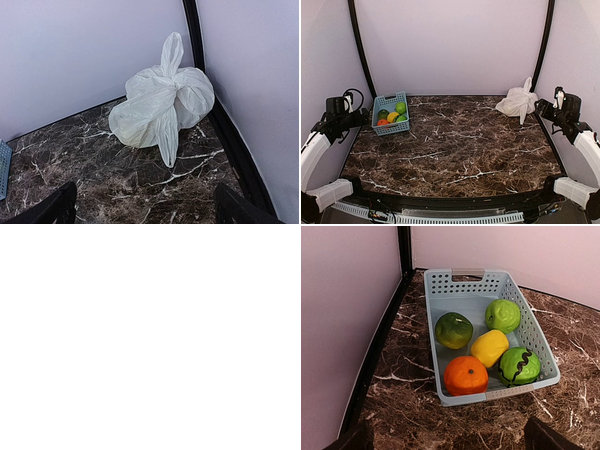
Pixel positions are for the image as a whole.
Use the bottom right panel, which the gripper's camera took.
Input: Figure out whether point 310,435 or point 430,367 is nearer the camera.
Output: Point 310,435
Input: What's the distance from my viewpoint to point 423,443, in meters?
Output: Around 0.26 metres
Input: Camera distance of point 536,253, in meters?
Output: Around 0.45 metres
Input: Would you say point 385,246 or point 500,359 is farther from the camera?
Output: Point 385,246
